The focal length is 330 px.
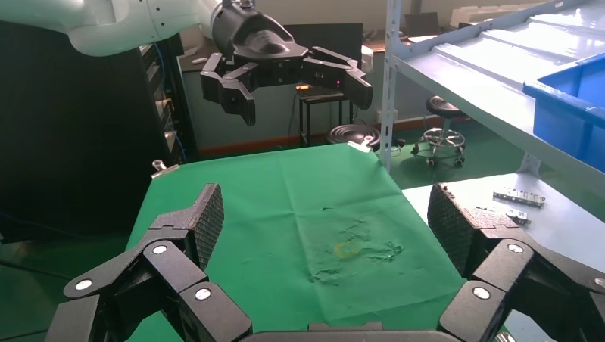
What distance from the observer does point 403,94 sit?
2.887 m

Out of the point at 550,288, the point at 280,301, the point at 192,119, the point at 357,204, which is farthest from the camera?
the point at 192,119

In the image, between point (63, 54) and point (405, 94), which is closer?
point (63, 54)

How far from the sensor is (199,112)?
2.538 metres

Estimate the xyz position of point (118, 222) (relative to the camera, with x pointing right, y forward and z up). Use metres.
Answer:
(-1.128, 2.029, -0.314)

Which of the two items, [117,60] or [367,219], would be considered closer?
[367,219]

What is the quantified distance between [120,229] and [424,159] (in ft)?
7.435

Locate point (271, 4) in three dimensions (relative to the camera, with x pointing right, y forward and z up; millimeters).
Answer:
(-220, 2348, 1178)

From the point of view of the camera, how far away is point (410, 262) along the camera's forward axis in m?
0.590

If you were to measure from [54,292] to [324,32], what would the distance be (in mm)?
2086

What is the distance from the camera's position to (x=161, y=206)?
2.525 feet

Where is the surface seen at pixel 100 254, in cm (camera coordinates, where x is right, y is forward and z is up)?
(-118.7, 193.8, -49.2)

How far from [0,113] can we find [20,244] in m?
0.873

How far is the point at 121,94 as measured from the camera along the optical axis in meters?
1.688

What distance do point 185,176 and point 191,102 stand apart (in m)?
1.773

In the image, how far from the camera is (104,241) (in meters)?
2.025

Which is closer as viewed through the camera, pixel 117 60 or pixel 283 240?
pixel 283 240

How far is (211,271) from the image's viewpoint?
23.55 inches

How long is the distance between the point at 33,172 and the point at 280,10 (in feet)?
6.004

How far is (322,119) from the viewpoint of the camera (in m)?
2.705

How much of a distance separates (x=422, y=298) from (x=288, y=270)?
0.230 m

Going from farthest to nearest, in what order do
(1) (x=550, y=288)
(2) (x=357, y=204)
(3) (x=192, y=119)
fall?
1. (3) (x=192, y=119)
2. (2) (x=357, y=204)
3. (1) (x=550, y=288)

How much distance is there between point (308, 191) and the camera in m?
0.790
